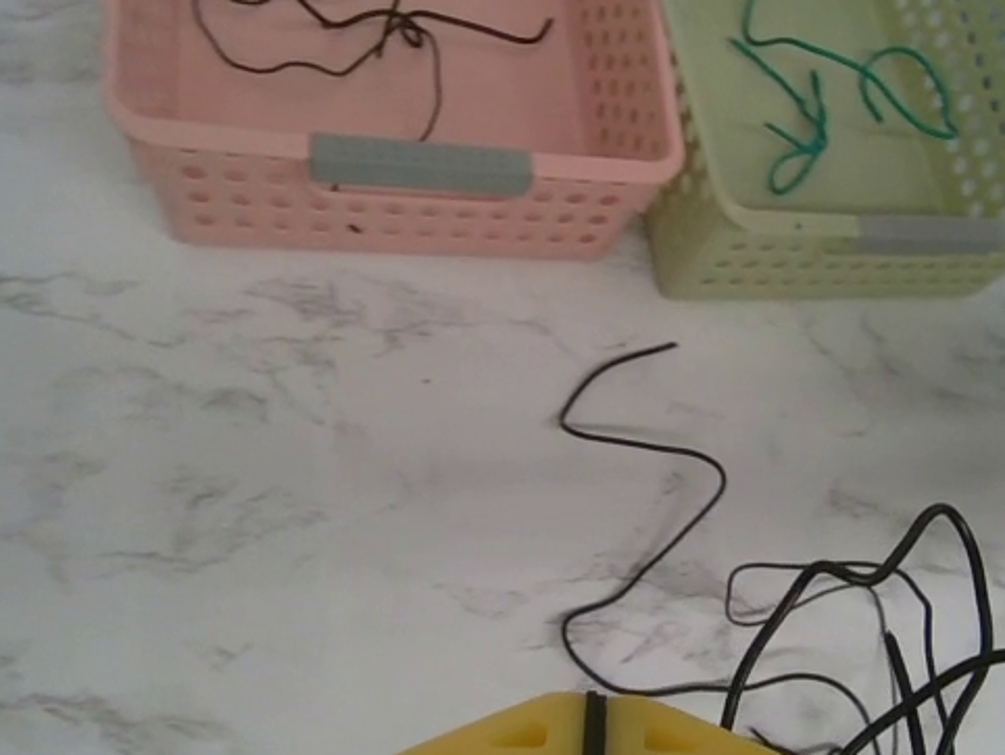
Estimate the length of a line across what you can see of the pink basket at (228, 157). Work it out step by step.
Actual span ≈ 20.4 cm
Edge pixels: (119, 124), (678, 124)
Apparent span = 678 - 119 = 559 px
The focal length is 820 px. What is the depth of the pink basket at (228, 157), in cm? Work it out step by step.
Distance from the camera = focal length × actual span / apparent span = 820 × 20.4 / 559 = 29.9 cm
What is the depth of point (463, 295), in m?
0.373
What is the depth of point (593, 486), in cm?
36.2
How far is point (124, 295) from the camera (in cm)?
33.1
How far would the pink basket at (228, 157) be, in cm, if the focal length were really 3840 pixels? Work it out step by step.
Distance from the camera = focal length × actual span / apparent span = 3840 × 20.4 / 559 = 140.1 cm
